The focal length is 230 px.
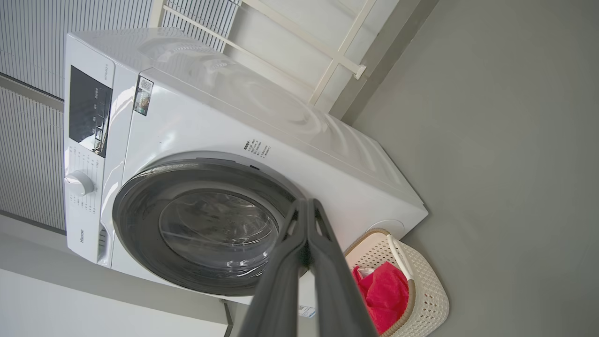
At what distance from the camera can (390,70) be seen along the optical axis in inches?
46.87

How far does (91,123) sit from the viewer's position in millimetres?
427

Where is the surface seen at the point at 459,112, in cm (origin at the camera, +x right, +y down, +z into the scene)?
(46.6, -16.2, 68.0)

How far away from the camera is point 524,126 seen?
0.493 m

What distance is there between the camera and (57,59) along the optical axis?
124.4 centimetres

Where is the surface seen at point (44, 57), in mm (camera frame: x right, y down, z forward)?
(-1427, -630, 1243)

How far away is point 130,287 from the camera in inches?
62.43

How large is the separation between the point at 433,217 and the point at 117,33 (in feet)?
2.754

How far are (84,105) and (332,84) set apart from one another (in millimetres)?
1233

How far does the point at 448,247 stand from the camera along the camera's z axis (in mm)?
525

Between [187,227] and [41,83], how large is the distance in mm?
1464

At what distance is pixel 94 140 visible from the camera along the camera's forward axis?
444mm

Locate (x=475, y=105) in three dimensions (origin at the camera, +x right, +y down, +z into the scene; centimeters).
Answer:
(48.3, -17.4, 63.9)

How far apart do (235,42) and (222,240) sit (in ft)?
3.630

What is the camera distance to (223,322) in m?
1.760

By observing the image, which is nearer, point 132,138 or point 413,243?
point 132,138

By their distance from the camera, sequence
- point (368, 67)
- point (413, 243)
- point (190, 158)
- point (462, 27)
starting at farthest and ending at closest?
point (368, 67)
point (462, 27)
point (413, 243)
point (190, 158)

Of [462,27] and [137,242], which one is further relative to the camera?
[462,27]

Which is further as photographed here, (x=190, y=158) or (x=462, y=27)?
(x=462, y=27)

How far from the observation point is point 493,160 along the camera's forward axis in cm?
52.3

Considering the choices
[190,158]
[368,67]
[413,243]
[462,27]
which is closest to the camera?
[190,158]

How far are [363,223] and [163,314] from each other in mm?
1859

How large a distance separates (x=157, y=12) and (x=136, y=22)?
0.144 meters
